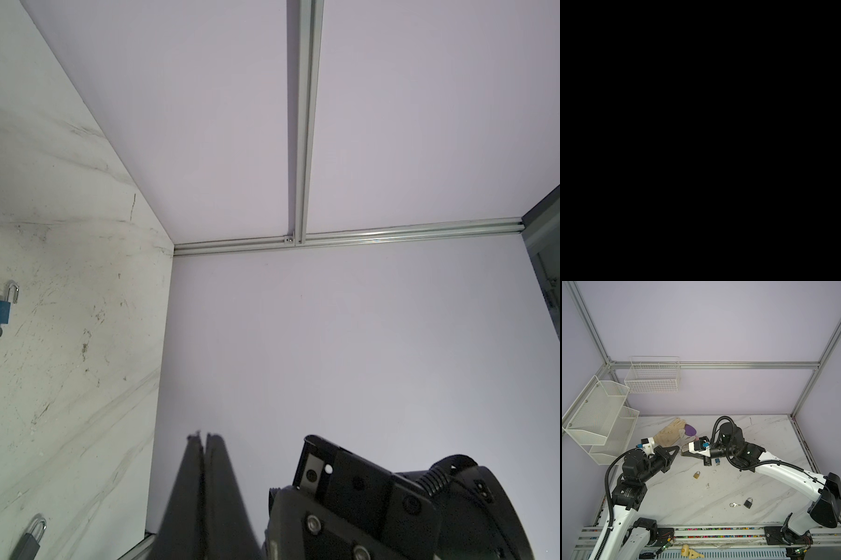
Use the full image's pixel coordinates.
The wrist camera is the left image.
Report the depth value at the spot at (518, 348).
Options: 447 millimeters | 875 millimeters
875 millimeters

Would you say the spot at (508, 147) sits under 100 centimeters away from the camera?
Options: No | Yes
Yes

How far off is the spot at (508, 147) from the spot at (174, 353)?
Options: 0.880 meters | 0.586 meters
0.880 meters

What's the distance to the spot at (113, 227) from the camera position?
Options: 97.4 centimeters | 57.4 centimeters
57.4 centimeters

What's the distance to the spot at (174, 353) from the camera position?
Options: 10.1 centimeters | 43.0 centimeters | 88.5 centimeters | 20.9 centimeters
88.5 centimeters

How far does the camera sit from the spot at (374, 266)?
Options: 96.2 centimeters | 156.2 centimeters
96.2 centimeters

